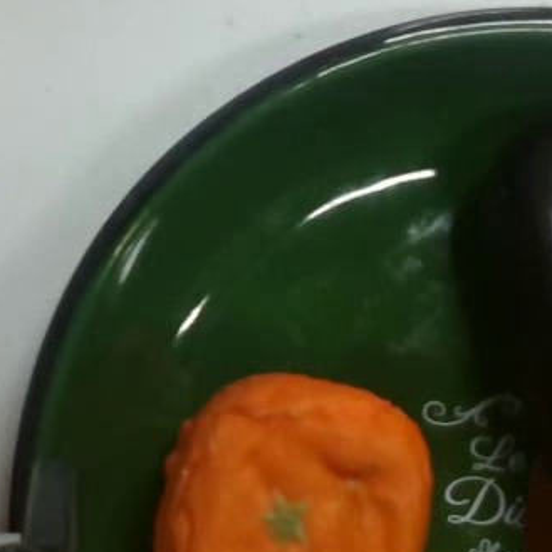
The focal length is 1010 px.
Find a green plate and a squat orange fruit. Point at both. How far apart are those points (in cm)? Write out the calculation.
Green plate: at (281, 244), depth ≈ 24.8 cm
Squat orange fruit: at (296, 509), depth ≈ 19.3 cm
Offset in the image plane ≈ 5.4 cm
Depth offset = 24.8 − 19.3 = 5.5 cm
Straight-line distance = √(offset in the image plane² + depth offset²) = √(5.4² + 5.5²) = 7.7 cm
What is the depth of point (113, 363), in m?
0.231
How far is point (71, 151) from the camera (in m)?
0.267
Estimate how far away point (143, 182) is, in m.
0.229
